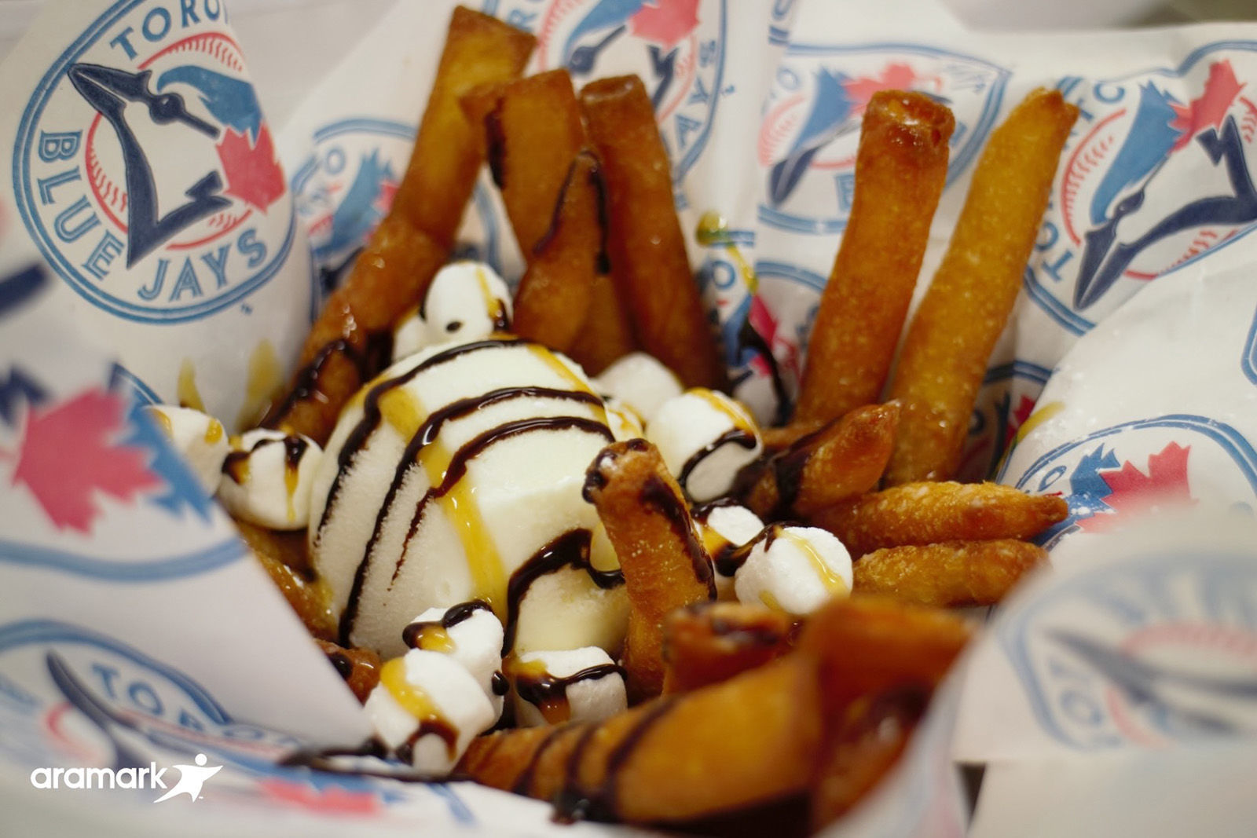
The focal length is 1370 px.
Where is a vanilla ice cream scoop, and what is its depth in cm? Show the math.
Pixel: (468, 499)
Edges: (395, 366), (548, 647)
Apparent size = √((548 − 395)² + (647 − 366)²) = 320 px
Physical size ≈ 5.8 cm
Distance from the camera = focal length × physical size / apparent size = 1370 × 5.8 / 320 = 24.8 cm
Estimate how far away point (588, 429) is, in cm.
25.8
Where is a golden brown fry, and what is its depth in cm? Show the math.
Pixel: (405, 230)
Edges: (307, 433), (503, 27)
Apparent size = √((503 − 307)² + (433 − 27)²) = 451 px
Physical size ≈ 9.8 cm
Distance from the camera = focal length × physical size / apparent size = 1370 × 9.8 / 451 = 29.8 cm
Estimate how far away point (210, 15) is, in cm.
26.7
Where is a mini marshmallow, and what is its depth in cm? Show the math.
Pixel: (427, 710)
Edges: (382, 666), (467, 747)
Apparent size = √((467 − 382)² + (747 − 666)²) = 117 px
Physical size ≈ 1.8 cm
Distance from the camera = focal length × physical size / apparent size = 1370 × 1.8 / 117 = 21.1 cm
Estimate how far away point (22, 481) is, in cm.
18.9
